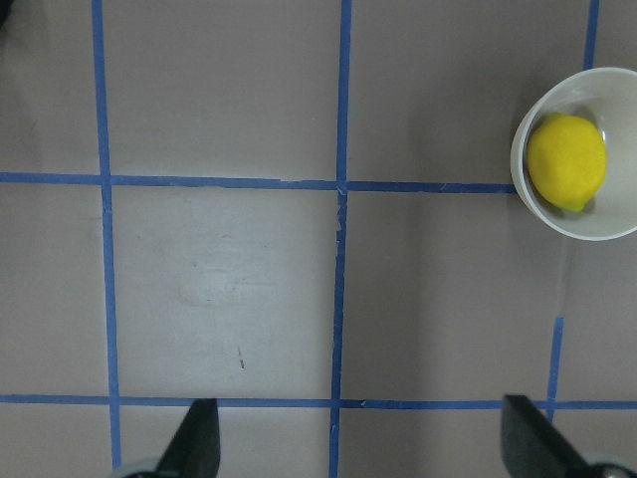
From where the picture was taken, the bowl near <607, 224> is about 0.446 metres away.
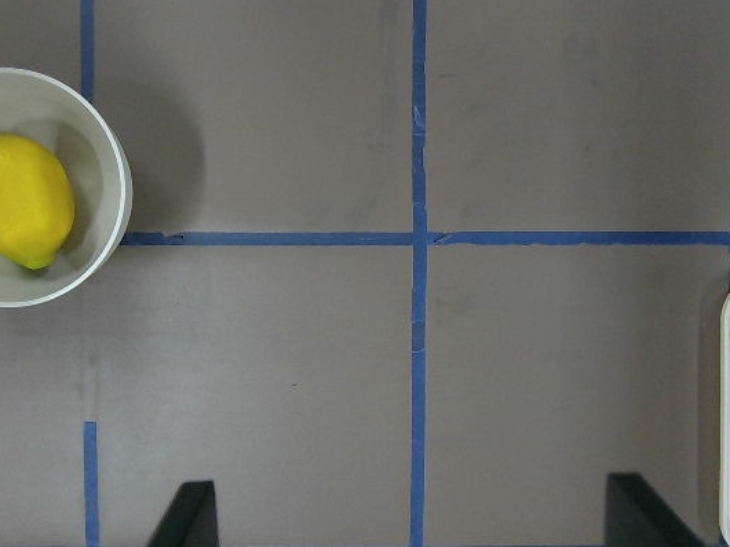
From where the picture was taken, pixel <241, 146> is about 0.467 metres away.
